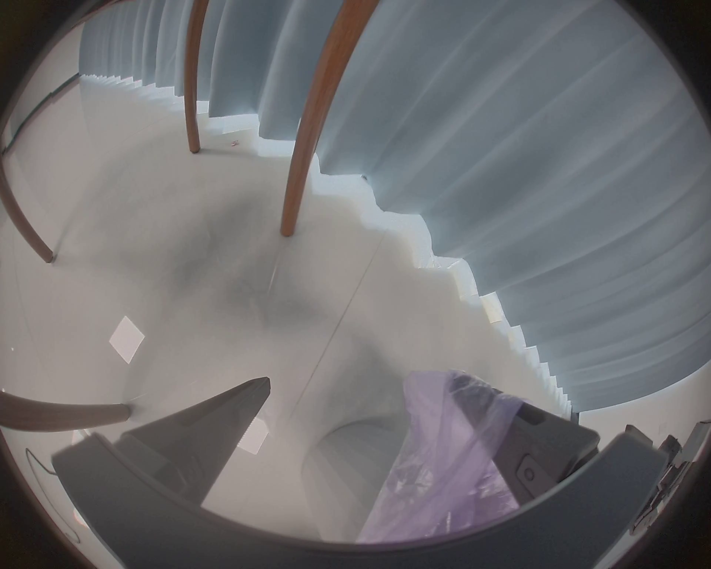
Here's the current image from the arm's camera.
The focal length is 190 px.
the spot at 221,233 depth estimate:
11.7 in.
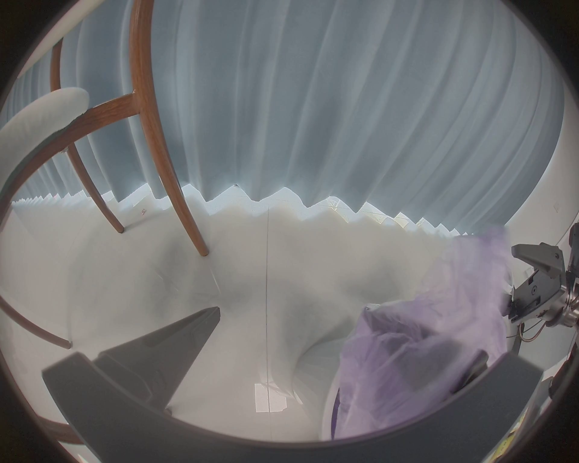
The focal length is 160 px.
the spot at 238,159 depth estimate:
18.3 in.
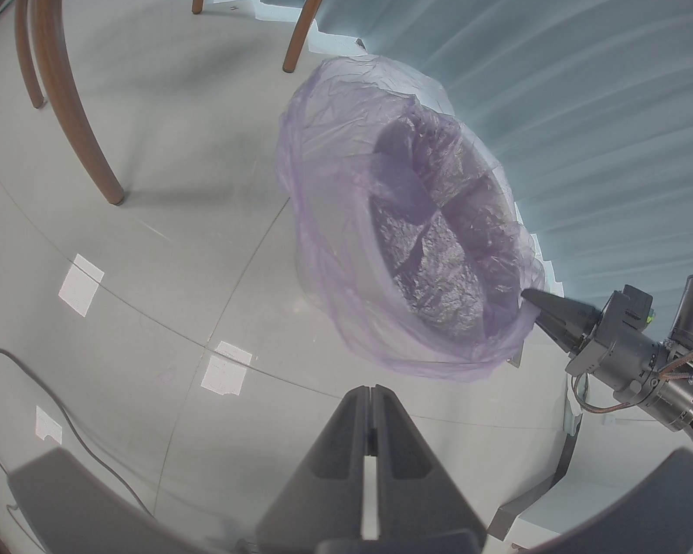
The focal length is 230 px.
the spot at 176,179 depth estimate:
11.2 in.
